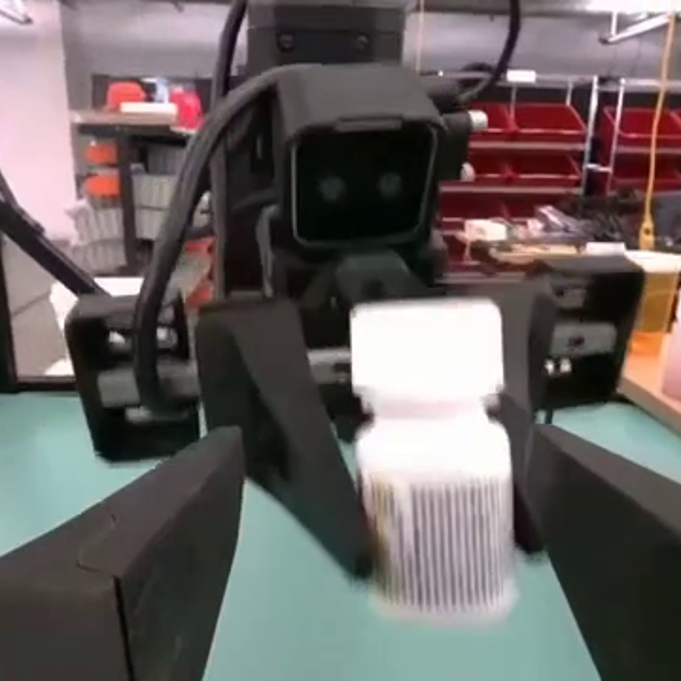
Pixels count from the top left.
Should the gripper move right or left so that it ends up closer to the white bottle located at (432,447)?
[1] right [2] left
[1]
Down or up in the picture: which way must the white bottle go to end up at the white cap located at (424,341)?
[1] down [2] up
[2]
Would a 0.01 m forward shift leave the gripper's fingertips short of the white bottle?
[1] No [2] Yes
[2]
So in this frame, is the gripper off to the right or the left of the white cap located at (424,341)?
[1] left [2] right
[1]
